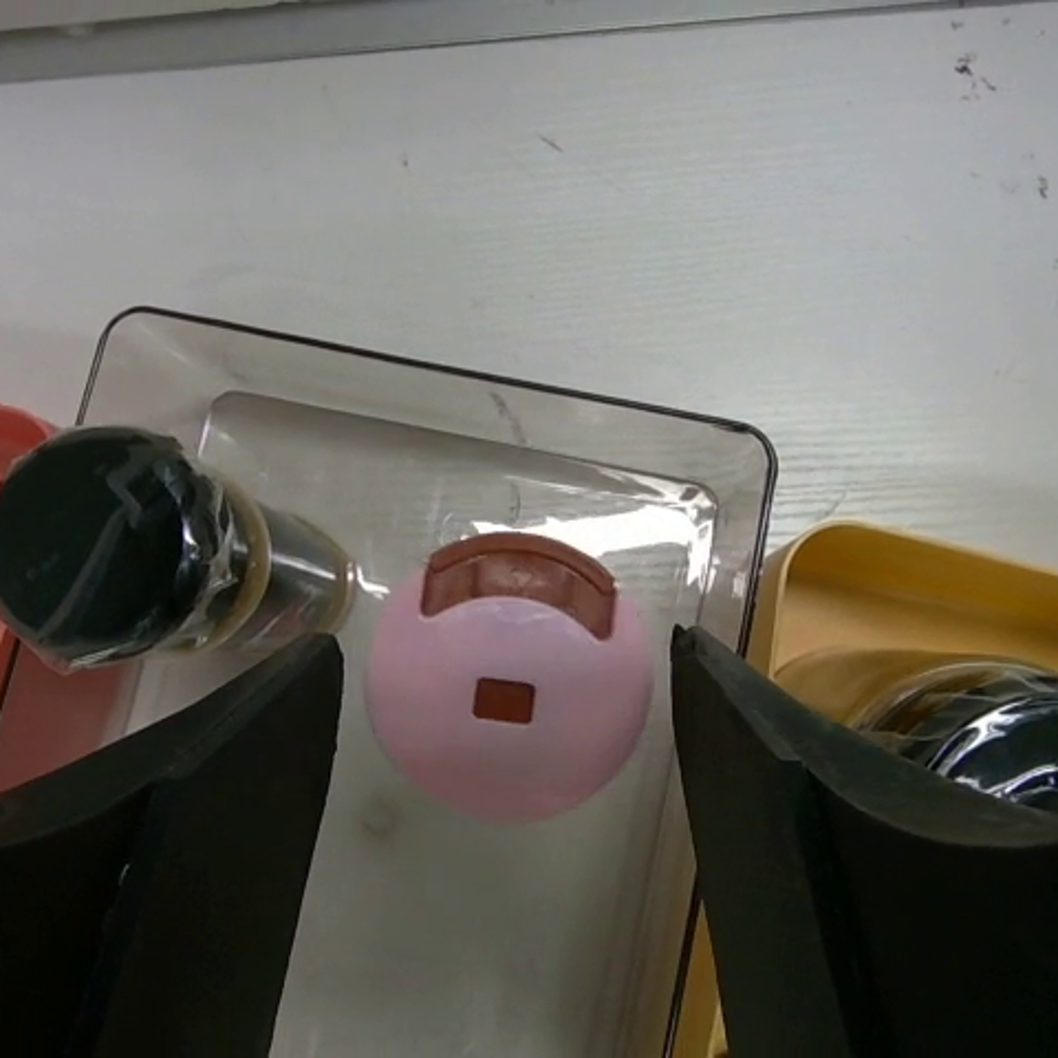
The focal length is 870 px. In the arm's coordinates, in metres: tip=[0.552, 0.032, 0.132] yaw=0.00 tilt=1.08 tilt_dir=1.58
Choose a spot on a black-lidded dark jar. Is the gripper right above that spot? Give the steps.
Black-lidded dark jar: pixel (122, 552)
Where the gripper would land: (505, 647)
Error right in the image ~ -0.062 m
Error up in the image ~ 0.015 m
Image right, in the arm's axes = (cos(yaw), sin(yaw)) = (cos(0.00), sin(0.00)) = (1.000, 0.000)
Image up, in the arm's axes = (-sin(yaw), cos(yaw)) = (0.000, 1.000)
Move = error right * image right + error up * image up = -0.062 * (1.000, 0.000) + 0.015 * (0.000, 1.000) = (-0.062, 0.015) m
Goal = tip + move = (0.552, 0.032) + (-0.062, 0.015) = (0.490, 0.047) m
Distance to move = sqrt((-0.062)**2 + 0.015**2) = 0.064 m
Lined up (within 0.02 m)? 0.064 >= 0.02, so no
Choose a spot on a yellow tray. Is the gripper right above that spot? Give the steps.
Yellow tray: pixel (851, 585)
Where the gripper would land: (505, 647)
Error right in the image ~ 0.090 m
Error up in the image ~ 0.023 m
Image right, in the arm's axes = (cos(yaw), sin(yaw)) = (cos(0.00), sin(0.00)) = (1.000, 0.000)
Image up, in the arm's axes = (-sin(yaw), cos(yaw)) = (0.000, 1.000)
Move = error right * image right + error up * image up = 0.090 * (1.000, 0.000) + 0.023 * (0.000, 1.000) = (0.090, 0.023) m
Goal = tip + move = (0.552, 0.032) + (0.090, 0.023) = (0.642, 0.055) m
Distance to move = sqrt(0.090**2 + 0.023**2) = 0.093 m
Lined up (within 0.02 m)? 0.093 >= 0.02, so no
